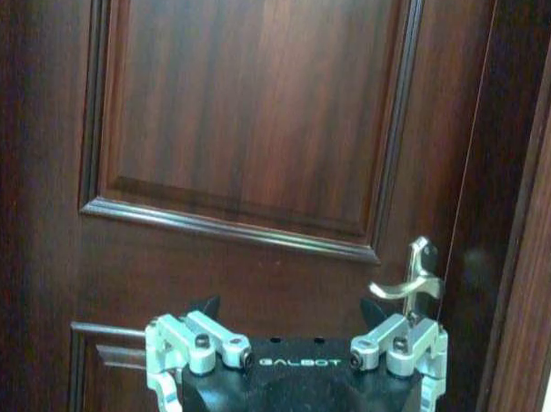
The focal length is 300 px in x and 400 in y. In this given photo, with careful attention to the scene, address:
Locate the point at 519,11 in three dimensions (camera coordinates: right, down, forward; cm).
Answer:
(33.5, -20.1, 40.3)

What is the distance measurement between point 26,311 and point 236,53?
1.324 feet

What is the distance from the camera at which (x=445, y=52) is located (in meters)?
0.439

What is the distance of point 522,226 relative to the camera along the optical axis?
37.0 centimetres

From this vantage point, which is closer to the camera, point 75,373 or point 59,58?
point 59,58

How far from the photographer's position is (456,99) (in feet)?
1.469

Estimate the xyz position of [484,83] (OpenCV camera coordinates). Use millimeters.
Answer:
(313, -137, 438)

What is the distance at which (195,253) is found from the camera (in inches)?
17.01

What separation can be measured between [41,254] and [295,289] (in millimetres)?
363

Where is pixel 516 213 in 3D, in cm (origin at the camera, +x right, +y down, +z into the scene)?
(31.2, 0.8, 37.8)

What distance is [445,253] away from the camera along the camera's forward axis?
0.466m

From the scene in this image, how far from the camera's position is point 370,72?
432mm

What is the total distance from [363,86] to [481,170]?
196mm

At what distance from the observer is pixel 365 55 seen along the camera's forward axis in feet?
1.408

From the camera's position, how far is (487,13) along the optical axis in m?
0.438

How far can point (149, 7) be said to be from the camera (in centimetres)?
39.6

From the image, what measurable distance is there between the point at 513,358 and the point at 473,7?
374 millimetres

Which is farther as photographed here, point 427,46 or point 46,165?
point 427,46

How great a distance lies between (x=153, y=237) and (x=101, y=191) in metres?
0.085

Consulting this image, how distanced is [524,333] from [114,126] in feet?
1.890

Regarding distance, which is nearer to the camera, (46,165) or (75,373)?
(46,165)
